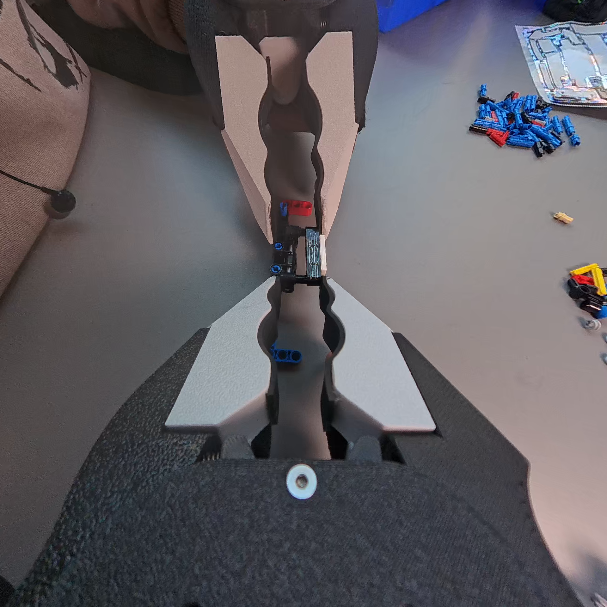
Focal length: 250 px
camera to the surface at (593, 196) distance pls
23.0 cm, roughly.
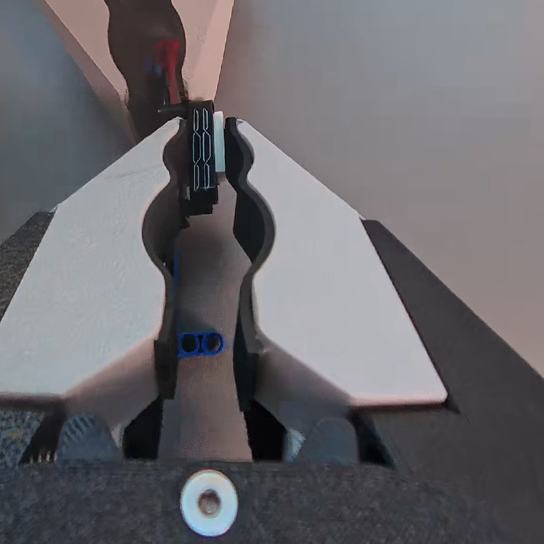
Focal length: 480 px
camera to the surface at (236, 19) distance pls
18.7 cm, roughly.
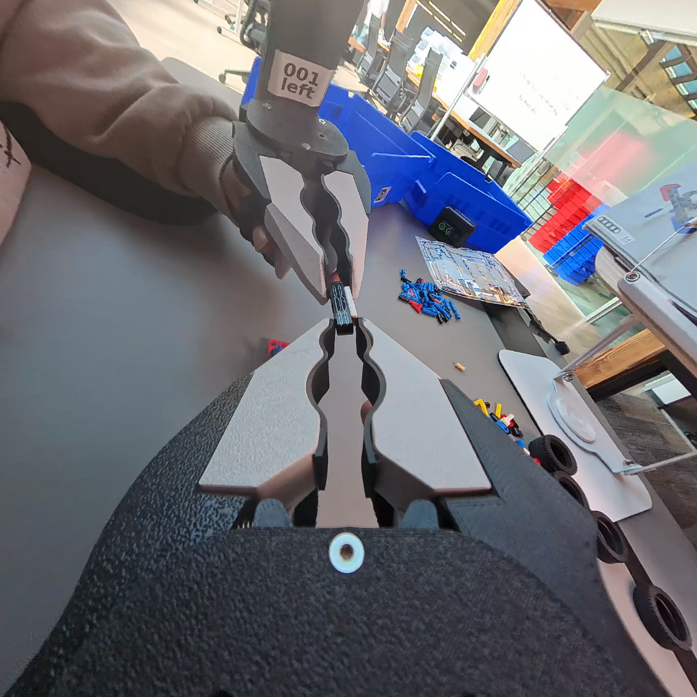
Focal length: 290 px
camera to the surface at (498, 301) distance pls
49.5 cm, roughly.
